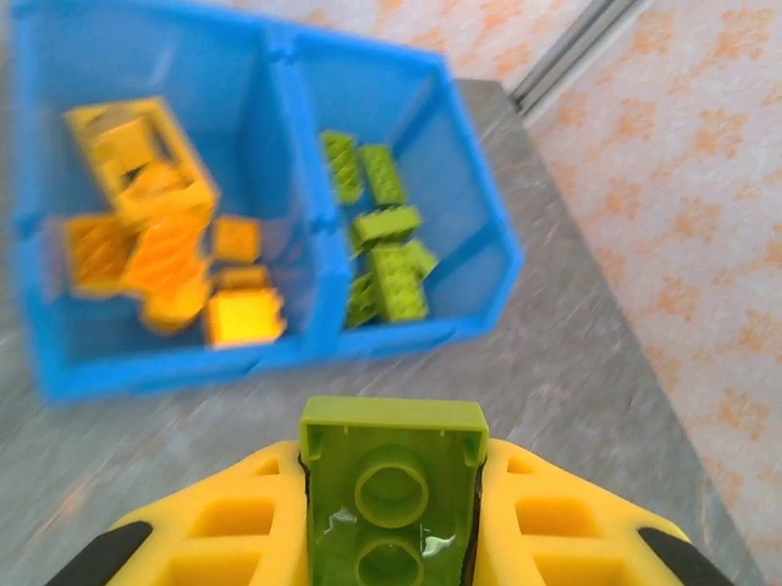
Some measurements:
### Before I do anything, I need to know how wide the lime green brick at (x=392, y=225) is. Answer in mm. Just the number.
27

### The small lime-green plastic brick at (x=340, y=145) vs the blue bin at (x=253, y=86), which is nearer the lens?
blue bin

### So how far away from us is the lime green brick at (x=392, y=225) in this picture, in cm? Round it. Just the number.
42

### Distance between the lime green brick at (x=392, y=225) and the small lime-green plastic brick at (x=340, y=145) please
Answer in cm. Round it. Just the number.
9

